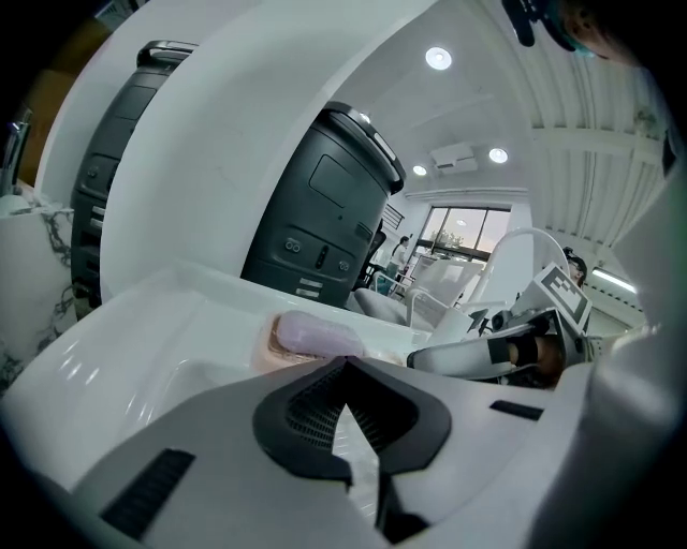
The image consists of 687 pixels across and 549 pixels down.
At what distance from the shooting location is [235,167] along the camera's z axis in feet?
0.47

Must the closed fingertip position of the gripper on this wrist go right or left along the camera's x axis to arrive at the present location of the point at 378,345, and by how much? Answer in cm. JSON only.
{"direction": "right", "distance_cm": 4.6}

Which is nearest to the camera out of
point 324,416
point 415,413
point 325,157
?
point 415,413

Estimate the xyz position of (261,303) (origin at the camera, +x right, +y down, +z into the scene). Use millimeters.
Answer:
(-98, 34, 178)

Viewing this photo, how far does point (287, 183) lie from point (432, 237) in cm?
640.7

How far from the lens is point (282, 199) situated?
0.43m

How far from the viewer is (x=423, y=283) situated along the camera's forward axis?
3.506ft

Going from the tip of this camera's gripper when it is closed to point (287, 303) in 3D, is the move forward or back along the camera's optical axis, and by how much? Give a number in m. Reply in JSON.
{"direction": "forward", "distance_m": 0.087}

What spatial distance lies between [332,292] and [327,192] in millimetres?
379

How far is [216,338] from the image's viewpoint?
108 millimetres

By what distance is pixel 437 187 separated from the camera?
16.403 feet

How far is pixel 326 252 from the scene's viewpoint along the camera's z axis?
0.57 meters

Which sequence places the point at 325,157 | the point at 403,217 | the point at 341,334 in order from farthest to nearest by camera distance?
the point at 403,217, the point at 325,157, the point at 341,334

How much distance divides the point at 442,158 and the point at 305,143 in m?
5.84

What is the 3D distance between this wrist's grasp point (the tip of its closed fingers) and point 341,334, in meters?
0.06

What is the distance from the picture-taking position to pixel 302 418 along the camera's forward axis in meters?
0.06

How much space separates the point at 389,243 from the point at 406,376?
706.8 centimetres

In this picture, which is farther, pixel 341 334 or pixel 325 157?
pixel 325 157

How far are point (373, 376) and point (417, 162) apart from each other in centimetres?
672.5

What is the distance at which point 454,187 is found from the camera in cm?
438.1

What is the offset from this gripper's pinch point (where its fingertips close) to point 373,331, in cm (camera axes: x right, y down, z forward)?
(4.0, 4.0, 14.5)

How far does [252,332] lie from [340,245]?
0.50 m

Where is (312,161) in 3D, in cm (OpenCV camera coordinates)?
(-9.6, -35.2, 43.4)

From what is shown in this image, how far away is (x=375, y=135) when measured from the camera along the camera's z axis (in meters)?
0.44

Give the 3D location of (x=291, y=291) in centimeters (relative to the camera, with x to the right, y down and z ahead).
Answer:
(-18.1, 5.5, 54.0)

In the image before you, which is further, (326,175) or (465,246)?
(465,246)

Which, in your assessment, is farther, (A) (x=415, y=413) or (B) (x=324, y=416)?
(B) (x=324, y=416)
